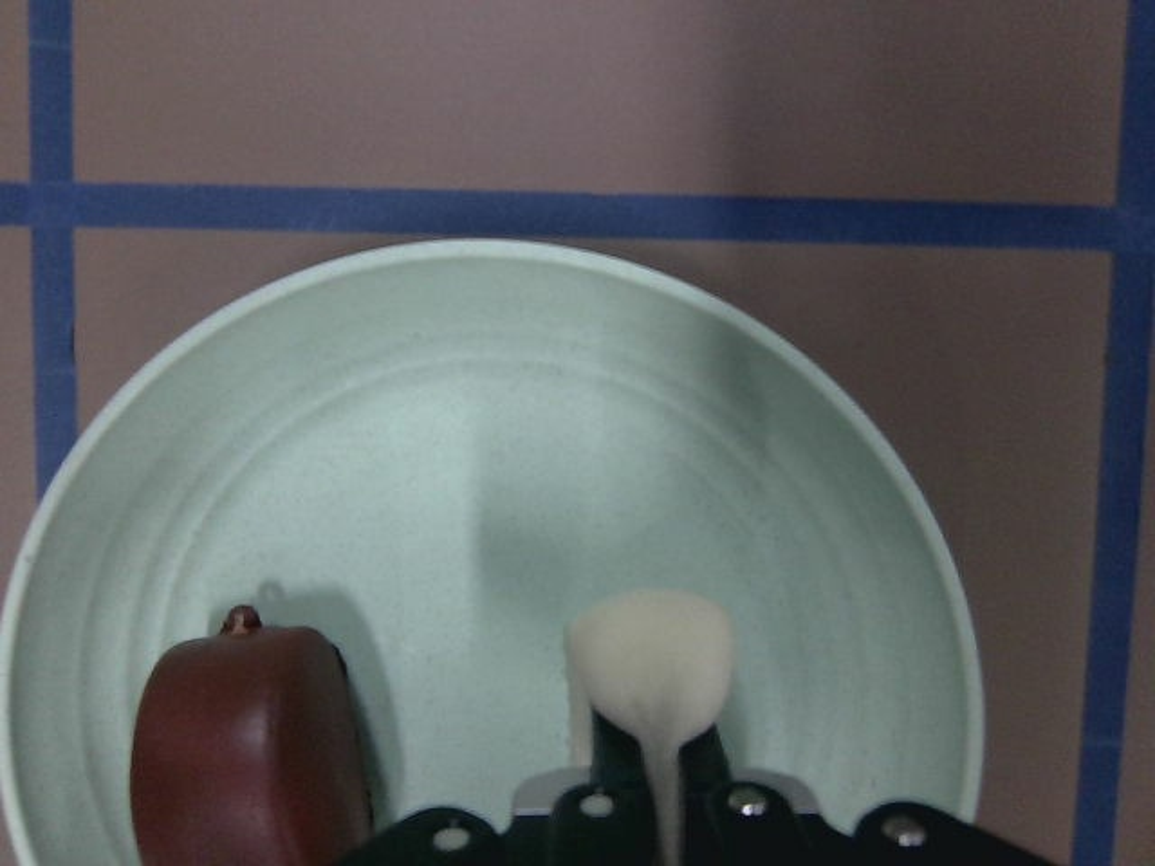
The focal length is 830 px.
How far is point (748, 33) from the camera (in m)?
0.180
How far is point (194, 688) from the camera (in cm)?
15.9
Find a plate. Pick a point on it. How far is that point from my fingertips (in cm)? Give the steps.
Where the fingertips would meet: at (646, 735), depth ~ 16.0 cm
Plate: at (423, 450), depth ~ 18.3 cm
Forward = object depth - fingertip depth = 18.3 - 16.0 = 2.3 cm
Right of the fingertips ~ -4.7 cm
Down from the fingertips ~ -5.4 cm
Straight-line distance = sqrt(forward**2 + right**2 + down**2) = sqrt(2.3**2 + (-4.7)**2 + (-5.4)**2) = 7.5 cm
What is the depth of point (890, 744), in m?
0.177
